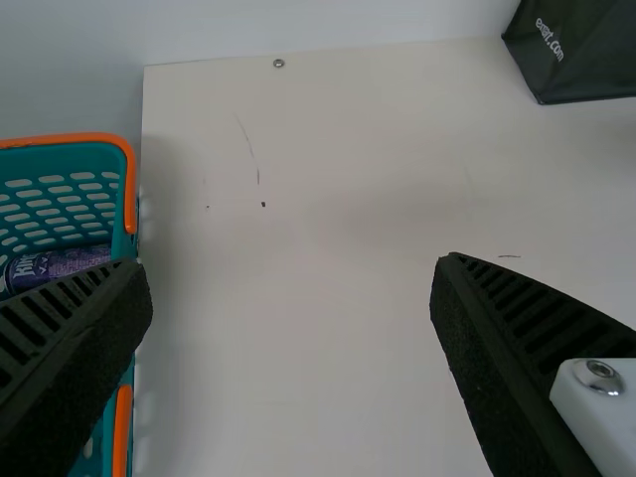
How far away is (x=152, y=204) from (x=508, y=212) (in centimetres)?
37.5

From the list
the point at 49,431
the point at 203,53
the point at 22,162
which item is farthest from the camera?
the point at 203,53

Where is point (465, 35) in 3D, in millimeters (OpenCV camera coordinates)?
(200, -267, 520)

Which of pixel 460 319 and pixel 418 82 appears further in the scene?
pixel 418 82

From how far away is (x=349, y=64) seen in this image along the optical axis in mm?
497

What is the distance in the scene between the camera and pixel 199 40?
1.529 ft

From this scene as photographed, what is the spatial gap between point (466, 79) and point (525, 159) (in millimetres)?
132

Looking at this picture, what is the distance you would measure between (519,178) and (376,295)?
21.7 cm

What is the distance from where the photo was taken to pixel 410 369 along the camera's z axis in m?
0.340

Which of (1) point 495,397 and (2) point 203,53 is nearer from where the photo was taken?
(1) point 495,397

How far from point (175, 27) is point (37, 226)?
29.6 cm

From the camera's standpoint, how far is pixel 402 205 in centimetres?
41.1

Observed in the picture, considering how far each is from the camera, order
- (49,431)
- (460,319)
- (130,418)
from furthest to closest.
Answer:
1. (130,418)
2. (460,319)
3. (49,431)

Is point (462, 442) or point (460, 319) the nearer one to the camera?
point (460, 319)

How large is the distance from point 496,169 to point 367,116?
159mm

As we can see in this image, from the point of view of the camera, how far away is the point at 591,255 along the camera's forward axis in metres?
0.391

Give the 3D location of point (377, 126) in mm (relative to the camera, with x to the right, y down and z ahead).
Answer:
(69, -124, 455)

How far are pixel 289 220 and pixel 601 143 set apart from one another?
38.1 cm

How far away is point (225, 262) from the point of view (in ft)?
1.239

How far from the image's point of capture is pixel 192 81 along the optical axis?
0.476 meters

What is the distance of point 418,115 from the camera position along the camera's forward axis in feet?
1.522

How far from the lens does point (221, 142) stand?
17.29 inches

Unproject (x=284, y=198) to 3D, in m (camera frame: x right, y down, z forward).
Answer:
(-0.035, -0.036, 0.410)
